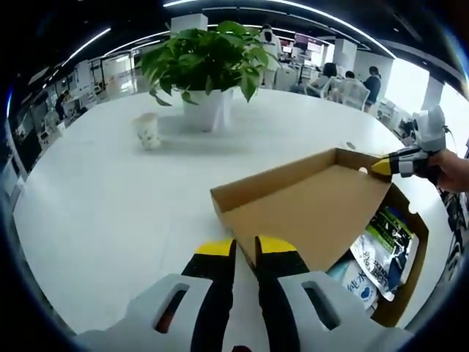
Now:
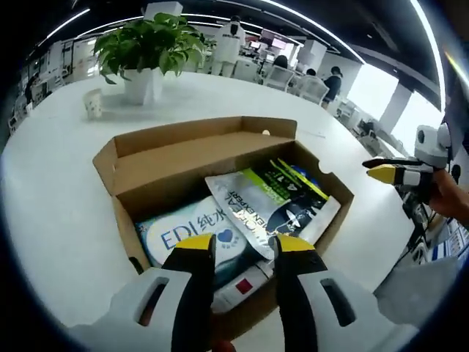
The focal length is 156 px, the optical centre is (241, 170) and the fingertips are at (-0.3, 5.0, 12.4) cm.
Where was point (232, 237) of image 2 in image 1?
[369, 292]
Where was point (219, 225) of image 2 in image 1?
[361, 286]
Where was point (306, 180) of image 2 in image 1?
[400, 222]
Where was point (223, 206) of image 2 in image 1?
[363, 268]
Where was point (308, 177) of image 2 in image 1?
[400, 218]
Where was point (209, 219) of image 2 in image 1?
[355, 283]
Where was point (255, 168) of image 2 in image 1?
[372, 222]
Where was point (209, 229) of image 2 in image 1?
[356, 292]
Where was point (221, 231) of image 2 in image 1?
[363, 290]
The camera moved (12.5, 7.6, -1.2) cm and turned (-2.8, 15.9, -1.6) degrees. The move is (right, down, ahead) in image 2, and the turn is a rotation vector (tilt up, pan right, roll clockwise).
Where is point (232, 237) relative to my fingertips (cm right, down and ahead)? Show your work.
Same point in image 1: (369, 292)
Lens distortion: too large to triangulate
Depth by eye ≈ 14.4 cm
Right of the camera ≈ -0.8 cm
Down from the camera ≈ 6.7 cm
From the fingertips = (right, down, depth) - fingertips = (-0.8, 6.7, 14.4) - (-0.3, 5.0, 12.4) = (-0.5, 1.7, 2.0) cm
Between the fingers? no
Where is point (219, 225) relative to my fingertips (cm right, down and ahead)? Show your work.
Same point in image 1: (361, 286)
Lens distortion: too large to triangulate
Depth by eye ≈ 15.0 cm
Right of the camera ≈ -2.2 cm
Down from the camera ≈ 5.6 cm
From the fingertips = (right, down, depth) - fingertips = (-2.2, 5.6, 15.0) - (-0.3, 5.0, 12.4) = (-1.9, 0.6, 2.6) cm
Between the fingers? no
